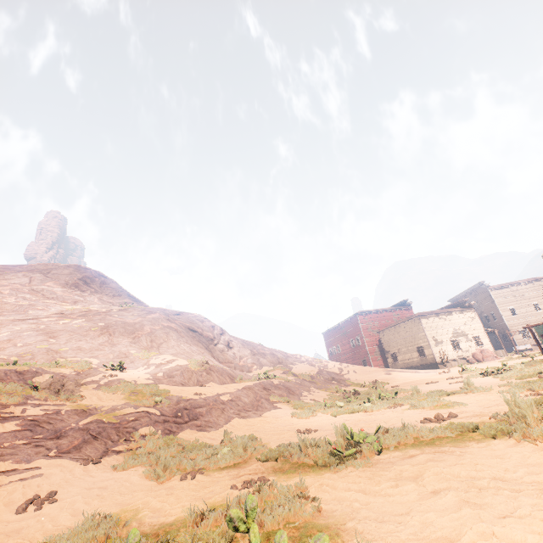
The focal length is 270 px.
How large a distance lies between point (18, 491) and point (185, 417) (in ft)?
15.0

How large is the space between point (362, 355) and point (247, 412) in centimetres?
4192

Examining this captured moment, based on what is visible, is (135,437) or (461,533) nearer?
(461,533)

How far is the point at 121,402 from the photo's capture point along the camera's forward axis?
904 centimetres

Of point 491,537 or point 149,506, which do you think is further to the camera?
point 149,506

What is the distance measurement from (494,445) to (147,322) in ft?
67.8

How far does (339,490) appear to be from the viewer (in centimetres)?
327

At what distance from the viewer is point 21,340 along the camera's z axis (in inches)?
579

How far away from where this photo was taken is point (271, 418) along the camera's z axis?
1036 cm

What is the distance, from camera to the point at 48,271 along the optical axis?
110 feet

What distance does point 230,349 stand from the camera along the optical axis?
89.5 ft

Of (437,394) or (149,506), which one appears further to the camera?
(437,394)

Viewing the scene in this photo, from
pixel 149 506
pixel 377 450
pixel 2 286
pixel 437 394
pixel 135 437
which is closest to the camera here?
pixel 149 506

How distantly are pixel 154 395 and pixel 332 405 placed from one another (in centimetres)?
742

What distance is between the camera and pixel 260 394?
1283 centimetres

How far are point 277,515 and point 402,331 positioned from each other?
43.4 meters

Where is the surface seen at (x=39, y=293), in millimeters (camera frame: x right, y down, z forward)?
(-22222, 2072, 26000)

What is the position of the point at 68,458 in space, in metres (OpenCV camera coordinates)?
(-4.55, 4.19, 6.08)

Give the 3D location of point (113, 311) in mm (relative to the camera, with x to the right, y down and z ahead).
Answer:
(-12649, 3222, 21703)

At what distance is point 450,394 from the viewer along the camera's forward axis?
31.8 feet

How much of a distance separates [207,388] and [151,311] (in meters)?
13.2

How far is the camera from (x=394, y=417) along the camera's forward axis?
741cm

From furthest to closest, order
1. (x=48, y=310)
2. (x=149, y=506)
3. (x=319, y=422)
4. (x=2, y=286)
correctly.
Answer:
(x=2, y=286), (x=48, y=310), (x=319, y=422), (x=149, y=506)
